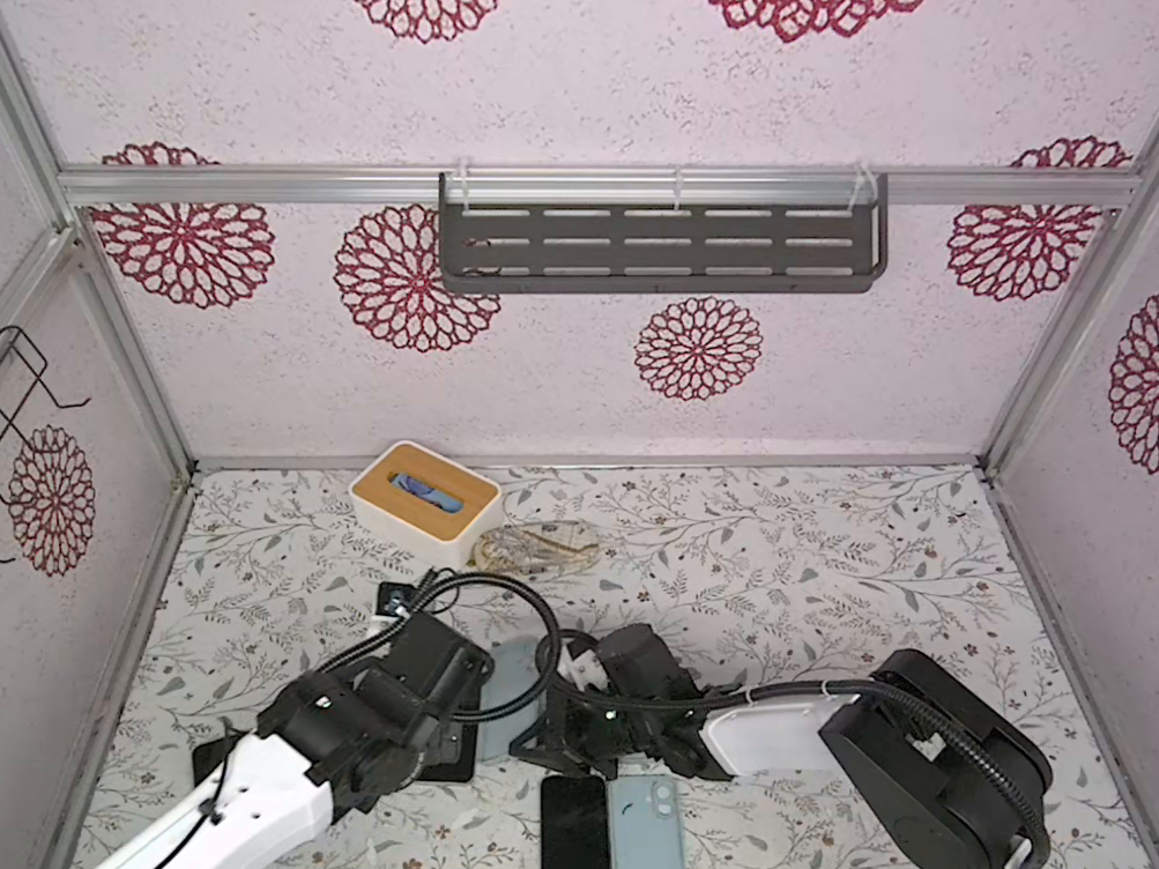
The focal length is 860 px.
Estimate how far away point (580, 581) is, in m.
1.106
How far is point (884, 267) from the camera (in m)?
0.919
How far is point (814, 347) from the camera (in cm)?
114.6
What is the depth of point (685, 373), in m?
1.178
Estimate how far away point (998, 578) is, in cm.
111.9
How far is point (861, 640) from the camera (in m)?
1.054
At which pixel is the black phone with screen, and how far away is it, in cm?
(579, 856), 87.1 cm
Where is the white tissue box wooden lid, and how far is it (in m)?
(411, 499), 1.120 m
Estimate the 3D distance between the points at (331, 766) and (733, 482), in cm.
83.5
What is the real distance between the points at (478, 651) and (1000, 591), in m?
0.790
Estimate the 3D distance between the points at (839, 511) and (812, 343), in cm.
23.2
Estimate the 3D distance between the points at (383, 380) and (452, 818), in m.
0.586
